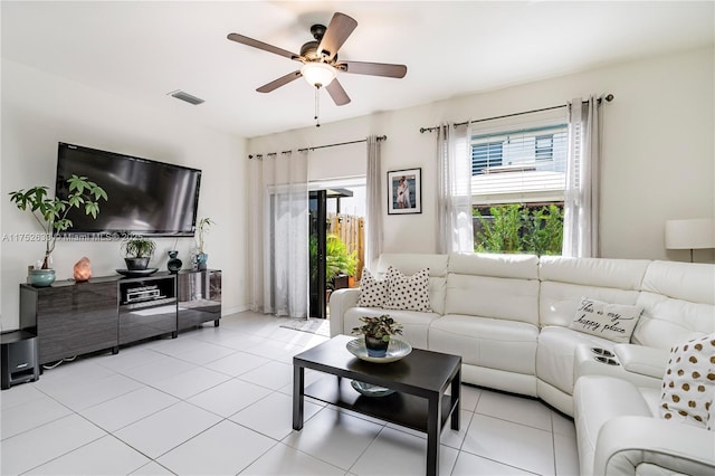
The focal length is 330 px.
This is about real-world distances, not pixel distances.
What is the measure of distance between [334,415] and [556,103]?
3.45 metres

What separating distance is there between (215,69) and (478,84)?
2.60 m

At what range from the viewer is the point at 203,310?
13.9 feet

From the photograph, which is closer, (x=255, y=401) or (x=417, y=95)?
(x=255, y=401)

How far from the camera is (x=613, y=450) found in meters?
0.99

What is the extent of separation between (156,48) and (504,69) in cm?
305

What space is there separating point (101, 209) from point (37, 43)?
1493 millimetres

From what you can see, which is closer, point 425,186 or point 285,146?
point 425,186

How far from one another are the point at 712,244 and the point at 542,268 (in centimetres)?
109

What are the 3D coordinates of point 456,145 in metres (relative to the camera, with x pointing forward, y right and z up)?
(3.69, 1.10, 1.03)

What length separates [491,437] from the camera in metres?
2.01

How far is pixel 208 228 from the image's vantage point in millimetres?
4777

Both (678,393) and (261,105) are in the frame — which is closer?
(678,393)

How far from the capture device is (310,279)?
16.3 ft

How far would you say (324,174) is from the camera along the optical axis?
466 cm

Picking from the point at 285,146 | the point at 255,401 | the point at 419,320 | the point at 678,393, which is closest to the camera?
the point at 678,393

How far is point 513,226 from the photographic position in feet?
11.6

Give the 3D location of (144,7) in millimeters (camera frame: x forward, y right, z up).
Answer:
(2244, -1442, 1564)

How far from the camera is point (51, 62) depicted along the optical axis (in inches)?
117

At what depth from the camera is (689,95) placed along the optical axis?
2.77 m

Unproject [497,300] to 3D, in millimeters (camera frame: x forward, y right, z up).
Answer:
(3020, 1279, -565)

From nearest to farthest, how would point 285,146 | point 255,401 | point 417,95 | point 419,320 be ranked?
point 255,401, point 419,320, point 417,95, point 285,146

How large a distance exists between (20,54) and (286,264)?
11.1 ft
